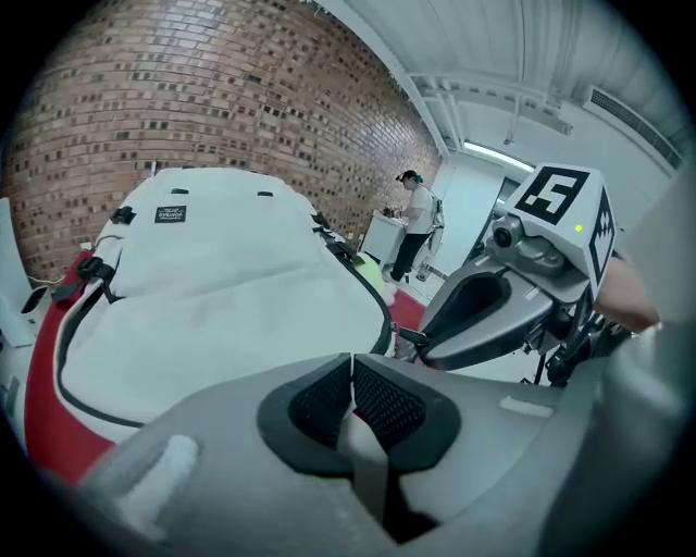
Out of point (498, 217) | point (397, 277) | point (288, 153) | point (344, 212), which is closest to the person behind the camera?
point (288, 153)

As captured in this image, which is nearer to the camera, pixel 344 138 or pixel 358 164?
pixel 344 138

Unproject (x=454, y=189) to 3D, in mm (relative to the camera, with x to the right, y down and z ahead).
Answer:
(2192, -1793, 2942)

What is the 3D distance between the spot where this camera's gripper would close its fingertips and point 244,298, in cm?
12.1

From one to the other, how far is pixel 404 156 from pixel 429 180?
125.7 centimetres

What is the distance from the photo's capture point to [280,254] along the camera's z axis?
0.198m

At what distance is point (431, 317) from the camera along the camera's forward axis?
0.450 feet

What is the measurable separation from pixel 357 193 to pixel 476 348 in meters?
2.026

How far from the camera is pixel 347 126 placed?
49.00 inches

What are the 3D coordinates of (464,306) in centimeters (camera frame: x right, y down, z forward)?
(10.5, 3.0, 13.3)

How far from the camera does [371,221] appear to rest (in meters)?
2.330

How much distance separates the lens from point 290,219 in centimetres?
25.1

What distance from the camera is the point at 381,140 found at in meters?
1.604

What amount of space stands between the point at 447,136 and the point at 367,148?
2510mm

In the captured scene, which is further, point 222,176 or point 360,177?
point 360,177

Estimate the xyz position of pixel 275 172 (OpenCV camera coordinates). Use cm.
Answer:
(-58.6, -79.2, 109.6)

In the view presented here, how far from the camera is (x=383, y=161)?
1827 millimetres

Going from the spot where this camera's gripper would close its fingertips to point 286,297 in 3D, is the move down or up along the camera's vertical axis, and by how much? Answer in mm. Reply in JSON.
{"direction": "up", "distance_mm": 29}

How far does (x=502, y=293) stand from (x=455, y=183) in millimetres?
4004

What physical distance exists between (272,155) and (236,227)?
4.036 ft

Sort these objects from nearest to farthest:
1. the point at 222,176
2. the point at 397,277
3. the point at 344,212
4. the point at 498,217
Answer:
1. the point at 222,176
2. the point at 344,212
3. the point at 397,277
4. the point at 498,217

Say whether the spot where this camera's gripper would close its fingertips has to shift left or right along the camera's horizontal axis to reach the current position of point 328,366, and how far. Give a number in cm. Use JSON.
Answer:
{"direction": "left", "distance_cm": 2.1}

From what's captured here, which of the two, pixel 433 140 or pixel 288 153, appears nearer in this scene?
pixel 288 153

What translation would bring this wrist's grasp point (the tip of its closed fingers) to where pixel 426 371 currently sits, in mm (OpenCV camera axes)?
(32, -2, -35)

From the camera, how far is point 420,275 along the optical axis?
9.408ft

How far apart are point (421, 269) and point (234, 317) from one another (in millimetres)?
3155

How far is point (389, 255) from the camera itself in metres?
2.277
